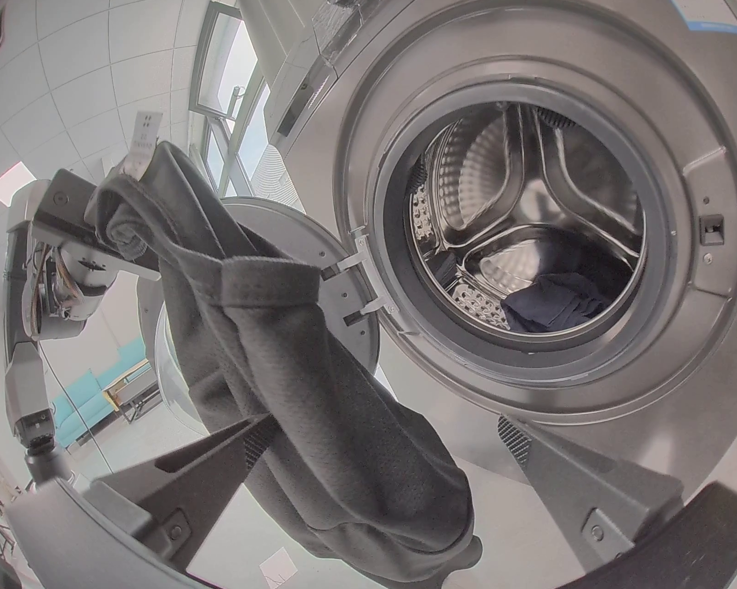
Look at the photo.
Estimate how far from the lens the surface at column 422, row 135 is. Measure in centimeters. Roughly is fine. 21
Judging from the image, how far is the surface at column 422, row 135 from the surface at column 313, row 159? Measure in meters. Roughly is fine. 0.18
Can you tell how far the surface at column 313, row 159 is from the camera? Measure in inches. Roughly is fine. 13
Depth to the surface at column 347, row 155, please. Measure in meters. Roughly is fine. 0.29
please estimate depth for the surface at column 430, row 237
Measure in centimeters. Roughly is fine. 57
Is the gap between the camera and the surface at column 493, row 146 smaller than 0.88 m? Yep.
